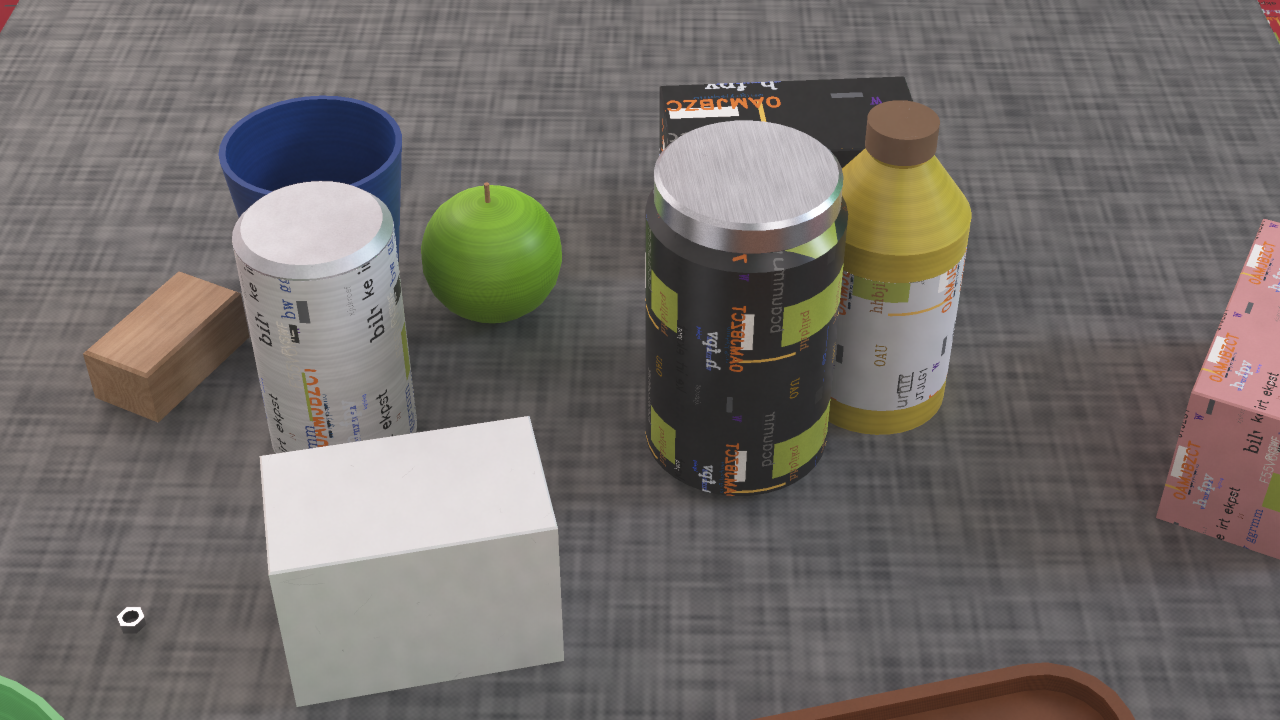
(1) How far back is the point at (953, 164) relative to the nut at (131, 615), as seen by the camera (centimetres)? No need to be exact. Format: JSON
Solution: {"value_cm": 25}
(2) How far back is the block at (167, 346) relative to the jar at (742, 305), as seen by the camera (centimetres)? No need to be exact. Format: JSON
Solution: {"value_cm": 11}
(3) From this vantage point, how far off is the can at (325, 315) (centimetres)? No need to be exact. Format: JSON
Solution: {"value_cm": 70}
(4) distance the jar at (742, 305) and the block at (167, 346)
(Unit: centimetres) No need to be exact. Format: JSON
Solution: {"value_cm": 28}
